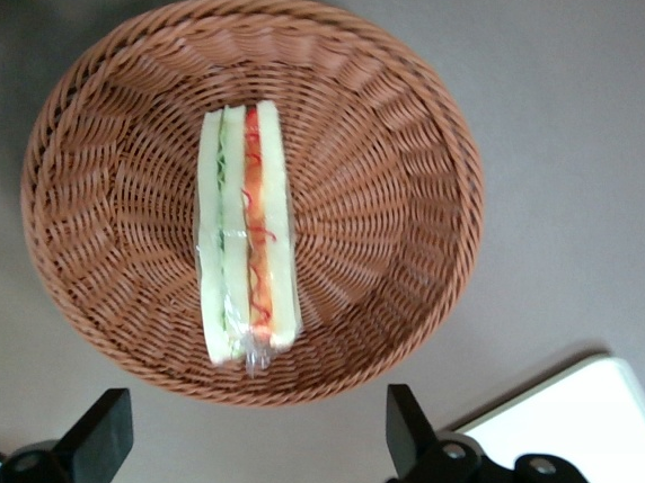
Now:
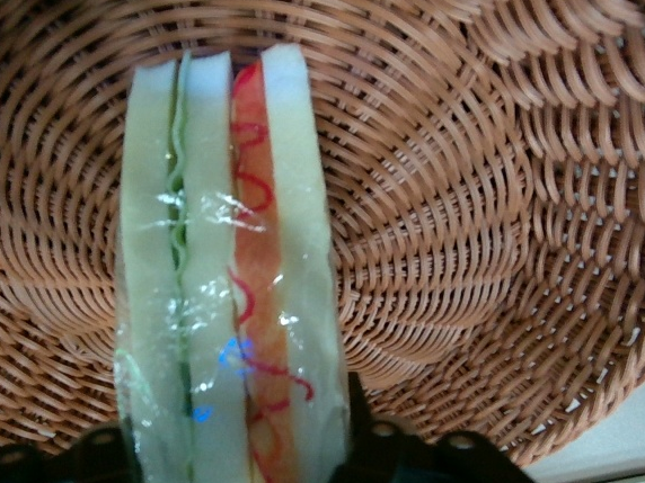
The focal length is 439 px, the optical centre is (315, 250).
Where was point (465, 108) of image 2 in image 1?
[349, 114]
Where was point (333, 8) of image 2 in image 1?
[276, 83]
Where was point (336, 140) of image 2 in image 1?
[292, 141]
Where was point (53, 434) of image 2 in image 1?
[164, 354]
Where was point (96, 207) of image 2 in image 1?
[179, 201]
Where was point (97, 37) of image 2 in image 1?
[177, 116]
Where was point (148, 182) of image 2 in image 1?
[212, 162]
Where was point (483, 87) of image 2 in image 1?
[353, 102]
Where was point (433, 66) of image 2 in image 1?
[327, 98]
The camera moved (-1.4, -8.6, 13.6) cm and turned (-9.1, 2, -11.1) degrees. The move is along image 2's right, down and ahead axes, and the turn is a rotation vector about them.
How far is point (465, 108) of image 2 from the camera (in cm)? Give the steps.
Same point in image 1: (349, 114)
Lens distortion: small
Corrected for the turn = (349, 114) rotated by (9.1, -2, 11.1) degrees = (369, 42)
Shift in x = 369 − 465 = -96 px
Pixels from centre = 369 − 315 = 54 px
Depth = (focal length × move right − pixels from centre × move ahead) / shift = (439 × (-1.4) − 54 × 13.6) / (-96) = (-614.6 − 734.4) / (-96) = -1349 / (-96) = 14.1 cm
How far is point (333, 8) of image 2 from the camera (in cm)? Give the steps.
Same point in image 1: (276, 83)
Lens distortion: small
Corrected for the turn = (276, 83) rotated by (9.1, -2, 11.1) degrees = (300, -9)
Shift in x = 300 − 333 = -33 px
Pixels from centre = 300 − 315 = -15 px
Depth = (focal length × move right − pixels from centre × move ahead) / shift = (439 × (-1.4) − (-15) × 13.6) / (-33) = (-614.6 − (-204)) / (-33) = -410.6 / (-33) = 12.4 cm
